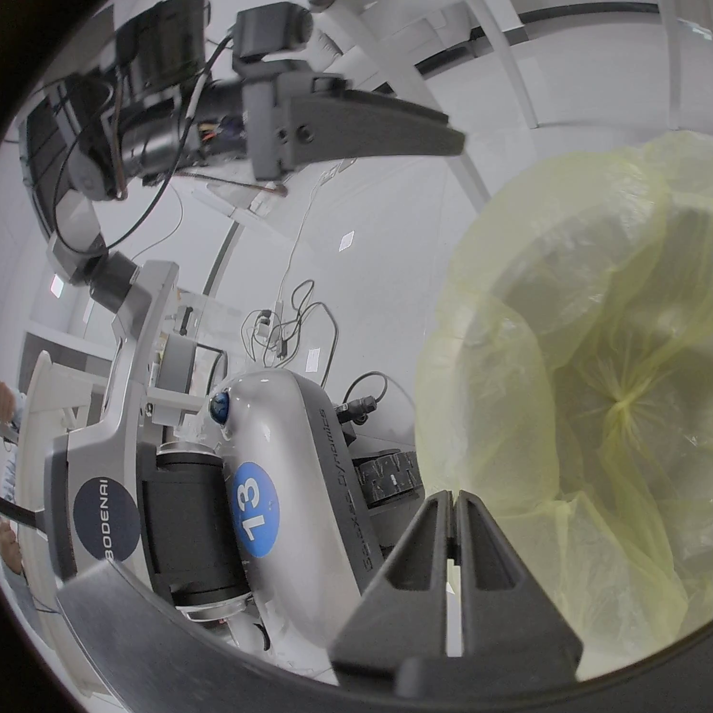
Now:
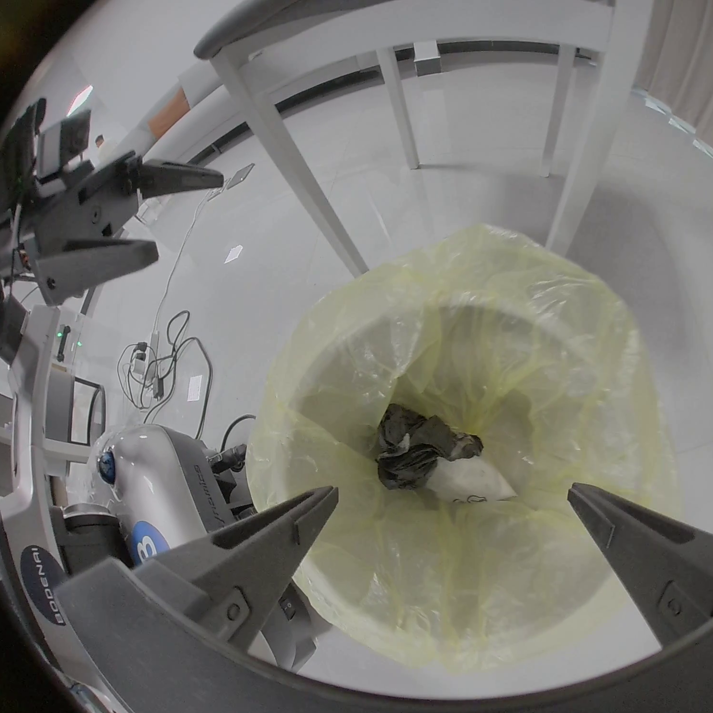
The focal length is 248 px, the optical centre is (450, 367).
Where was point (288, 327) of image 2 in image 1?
[418, 287]
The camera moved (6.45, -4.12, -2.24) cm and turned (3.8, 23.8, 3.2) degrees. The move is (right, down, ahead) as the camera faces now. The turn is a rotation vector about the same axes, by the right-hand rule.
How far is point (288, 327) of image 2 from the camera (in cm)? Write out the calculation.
In image 1: (418, 287)
Lens distortion: too large to triangulate
Estimated depth ≈ 45.3 cm
